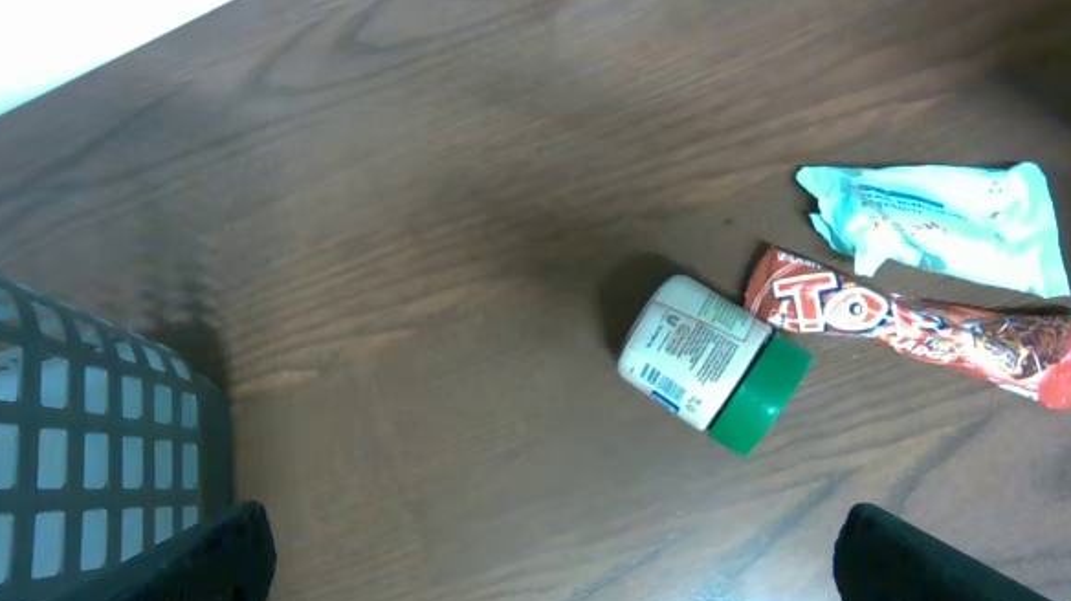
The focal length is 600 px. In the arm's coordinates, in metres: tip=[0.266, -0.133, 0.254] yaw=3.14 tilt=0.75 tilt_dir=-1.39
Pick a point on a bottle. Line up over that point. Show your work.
Bottle: pixel (712, 363)
Going straight down, the gripper lands at: (624, 508)
Offset right in the image ≈ 0.048 m
Offset up in the image ≈ 0.069 m
Image right, in the arm's axes = (cos(yaw), sin(yaw)) = (cos(3.14), sin(3.14)) = (-1.000, 0.002)
Image up, in the arm's axes = (-sin(yaw), cos(yaw)) = (-0.002, -1.000)
Move = offset right × image right + offset up × image up = 0.048 × (-1.000, 0.002) + 0.069 × (-0.002, -1.000) = (-0.048, -0.069) m
Goal = tip + move = (0.266, -0.133) + (-0.048, -0.069) = (0.218, -0.202) m
Length of the move = √((-0.048)² + (-0.069)²) = 0.084 m
Lined up before the move (within 0.02 m)? 0.084 ≥ 0.02, so no
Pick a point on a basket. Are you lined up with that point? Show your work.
Basket: pixel (68, 455)
Going straight down, the gripper lands at: (624, 508)
Offset right in the image ≈ -0.241 m
Offset up in the image ≈ 0.023 m
Image right, in the arm's axes = (cos(yaw), sin(yaw)) = (cos(3.14), sin(3.14)) = (-1.000, 0.002)
Image up, in the arm's axes = (-sin(yaw), cos(yaw)) = (-0.002, -1.000)
Move = offset right × image right + offset up × image up = -0.241 × (-1.000, 0.002) + 0.023 × (-0.002, -1.000) = (0.241, -0.023) m
Goal = tip + move = (0.266, -0.133) + (0.241, -0.023) = (0.507, -0.156) m
Length of the move = √(0.241² + (-0.023)²) = 0.242 m
Lined up (within 0.02 m)? 0.242 ≥ 0.02, so no
